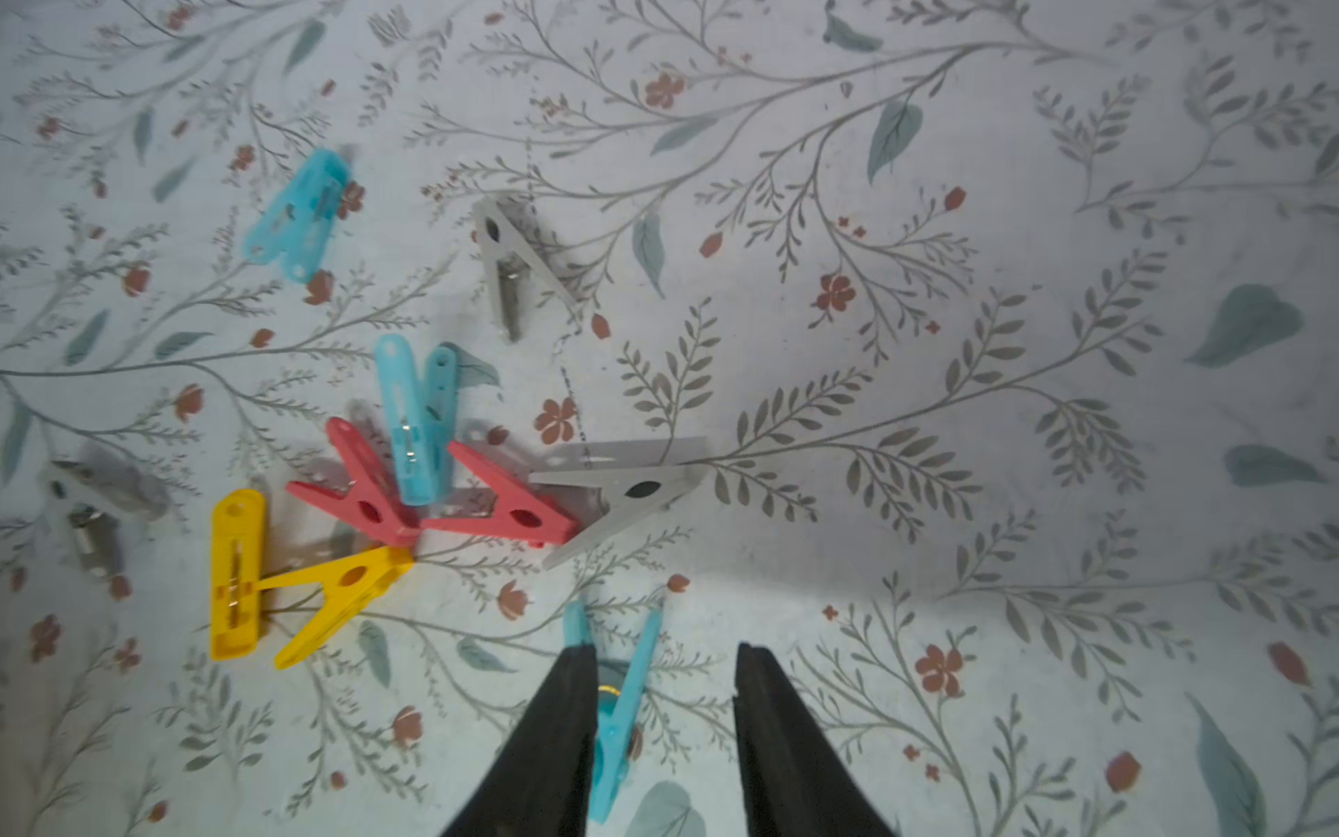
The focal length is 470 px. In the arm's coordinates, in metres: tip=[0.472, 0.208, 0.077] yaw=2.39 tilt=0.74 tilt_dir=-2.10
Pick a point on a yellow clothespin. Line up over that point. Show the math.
Yellow clothespin: at (360, 577)
Spot straight below the gripper: (700, 629)
Error right in the image ~ -0.123 m
Error up in the image ~ 0.013 m
Image right, in the arm's axes = (cos(yaw), sin(yaw)) = (cos(2.39), sin(2.39)) = (-0.731, 0.683)
Image up, in the arm's axes = (-sin(yaw), cos(yaw)) = (-0.683, -0.731)
Move = error right * image right + error up * image up = -0.123 * (-0.731, 0.683) + 0.013 * (-0.683, -0.731) = (0.081, -0.094) m
New position = tip + move = (0.472, 0.208) + (0.081, -0.094) = (0.553, 0.114) m
Length of the move = sqrt(0.081**2 + (-0.094)**2) = 0.124 m
Lined up before moving (within 0.02 m)? 0.124 >= 0.02, so no
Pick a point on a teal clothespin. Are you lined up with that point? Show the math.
Teal clothespin: at (420, 405)
Spot straight below the gripper: (700, 629)
Error right in the image ~ -0.095 m
Error up in the image ~ 0.068 m
Image right, in the arm's axes = (cos(yaw), sin(yaw)) = (cos(2.39), sin(2.39)) = (-0.731, 0.683)
Image up, in the arm's axes = (-sin(yaw), cos(yaw)) = (-0.683, -0.731)
Move = error right * image right + error up * image up = -0.095 * (-0.731, 0.683) + 0.068 * (-0.683, -0.731) = (0.023, -0.115) m
New position = tip + move = (0.472, 0.208) + (0.023, -0.115) = (0.495, 0.093) m
Length of the move = sqrt(0.023**2 + (-0.115)**2) = 0.117 m
Lined up (within 0.02 m)? 0.117 >= 0.02, so no
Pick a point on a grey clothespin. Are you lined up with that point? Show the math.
Grey clothespin: at (509, 254)
Spot straight below the gripper: (700, 629)
Error right in the image ~ -0.069 m
Error up in the image ~ 0.124 m
Image right, in the arm's axes = (cos(yaw), sin(yaw)) = (cos(2.39), sin(2.39)) = (-0.731, 0.683)
Image up, in the arm's axes = (-sin(yaw), cos(yaw)) = (-0.683, -0.731)
Move = error right * image right + error up * image up = -0.069 * (-0.731, 0.683) + 0.124 * (-0.683, -0.731) = (-0.034, -0.138) m
New position = tip + move = (0.472, 0.208) + (-0.034, -0.138) = (0.438, 0.070) m
Length of the move = sqrt((-0.034)**2 + (-0.138)**2) = 0.142 m
Lined up (within 0.02 m)? 0.142 >= 0.02, so no
